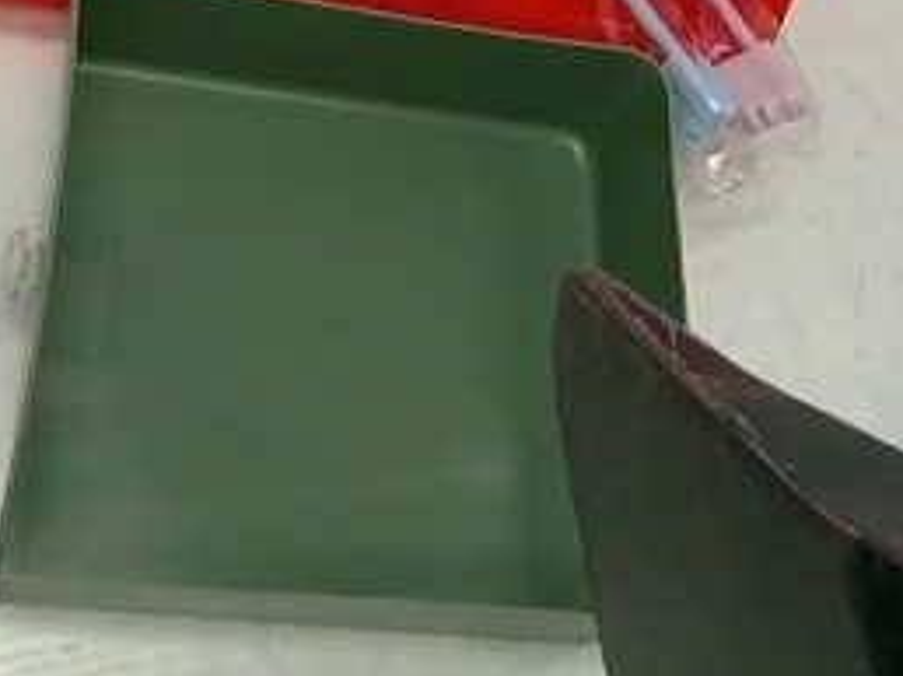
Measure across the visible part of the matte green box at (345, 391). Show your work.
Real size: about 18.7 cm
Edge pixels: (312, 619), (400, 20)
Size in the image = sqrt((400 - 312)^2 + (619 - 20)^2) = 605 px
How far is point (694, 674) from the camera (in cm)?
9.6
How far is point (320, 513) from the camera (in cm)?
42.5
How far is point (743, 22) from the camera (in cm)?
47.1
